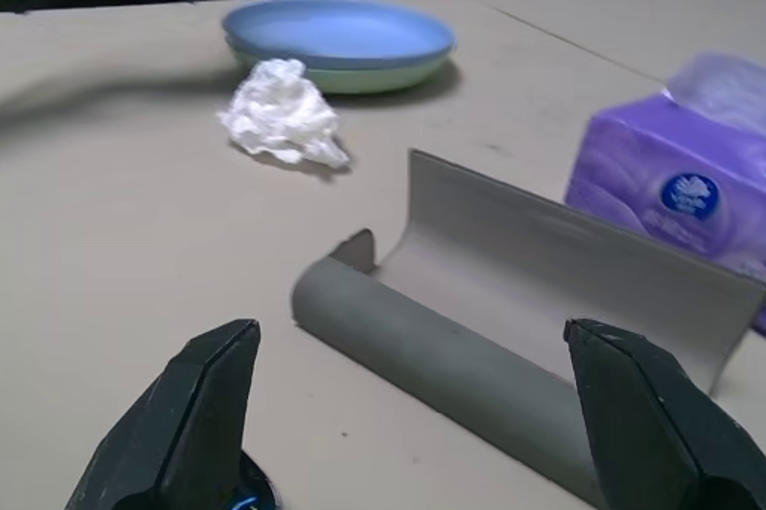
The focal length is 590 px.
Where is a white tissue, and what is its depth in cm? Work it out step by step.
Position in the image: (280, 117)
Edges: (246, 150), (323, 99)
Span in pixels = √((323 - 246)² + (150 - 99)²) = 92 px
Real span ≈ 5.7 cm
Depth = focal length · real span / span in pixels = 590 · 5.7 / 92 = 36.6 cm
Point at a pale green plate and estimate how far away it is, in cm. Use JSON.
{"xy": [361, 80], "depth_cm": 41.7}
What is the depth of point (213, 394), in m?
0.10
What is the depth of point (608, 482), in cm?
10.4
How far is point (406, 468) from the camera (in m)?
0.20
